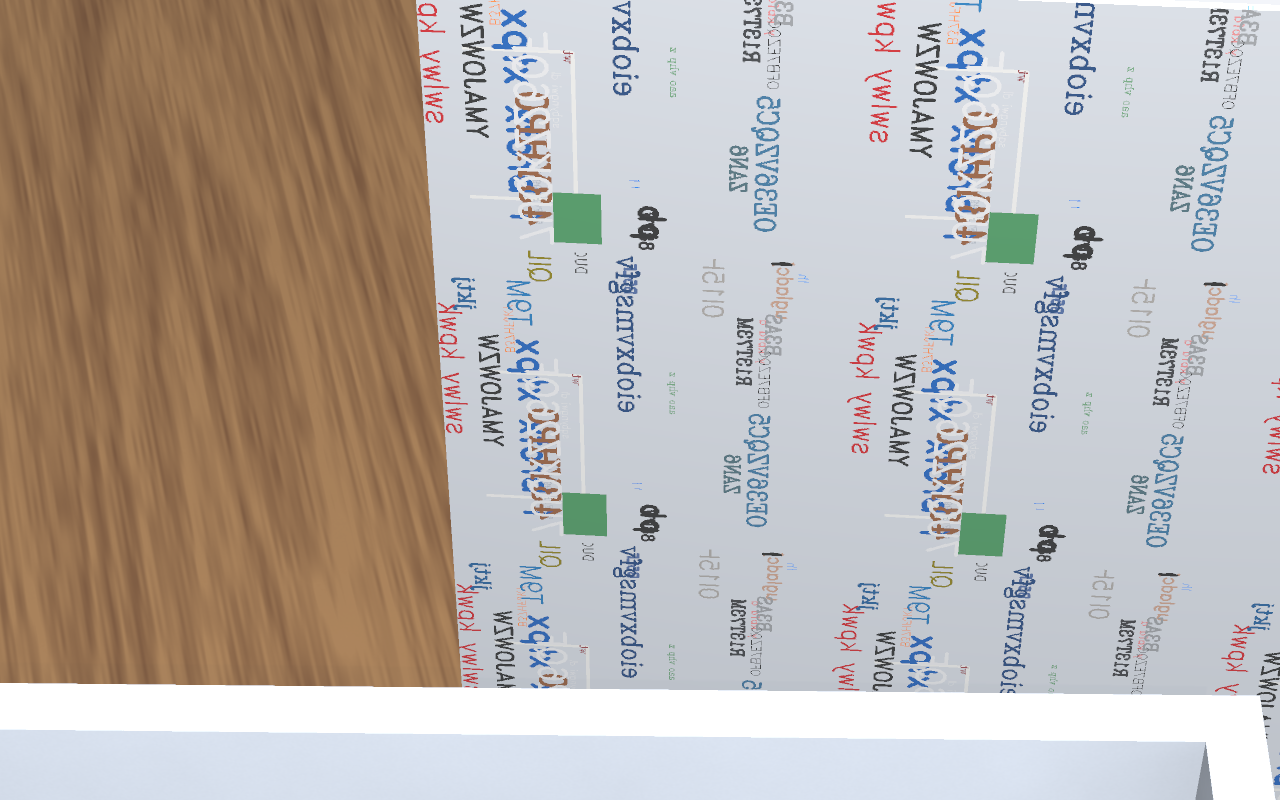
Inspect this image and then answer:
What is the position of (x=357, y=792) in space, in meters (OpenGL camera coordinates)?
(-0.058, -0.081, -0.681)

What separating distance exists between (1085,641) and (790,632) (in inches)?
2.62

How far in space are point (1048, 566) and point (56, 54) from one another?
0.484 m

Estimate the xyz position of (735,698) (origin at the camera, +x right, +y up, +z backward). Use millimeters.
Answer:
(19, -61, -674)

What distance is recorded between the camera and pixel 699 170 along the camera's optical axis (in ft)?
2.149

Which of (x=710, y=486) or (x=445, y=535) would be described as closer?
(x=710, y=486)

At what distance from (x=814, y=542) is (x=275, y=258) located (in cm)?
33.6

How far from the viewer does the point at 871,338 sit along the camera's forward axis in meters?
0.684

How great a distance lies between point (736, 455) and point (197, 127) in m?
0.402

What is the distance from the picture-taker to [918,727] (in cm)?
66.8

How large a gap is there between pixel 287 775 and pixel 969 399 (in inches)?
6.38

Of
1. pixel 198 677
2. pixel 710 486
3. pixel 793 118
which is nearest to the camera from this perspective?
pixel 793 118

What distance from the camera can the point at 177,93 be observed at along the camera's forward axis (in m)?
1.077

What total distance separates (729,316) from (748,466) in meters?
0.045

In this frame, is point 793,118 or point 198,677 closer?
point 793,118

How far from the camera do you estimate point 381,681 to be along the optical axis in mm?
899

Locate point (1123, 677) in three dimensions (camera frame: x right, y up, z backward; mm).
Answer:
(110, -63, -753)

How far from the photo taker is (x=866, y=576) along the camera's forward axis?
736mm

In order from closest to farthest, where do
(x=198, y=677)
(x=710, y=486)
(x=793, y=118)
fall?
(x=793, y=118) → (x=710, y=486) → (x=198, y=677)

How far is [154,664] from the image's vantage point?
90.4 centimetres

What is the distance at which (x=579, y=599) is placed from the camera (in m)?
0.748

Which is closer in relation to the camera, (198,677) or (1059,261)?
(1059,261)

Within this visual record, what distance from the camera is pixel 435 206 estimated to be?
0.667 metres
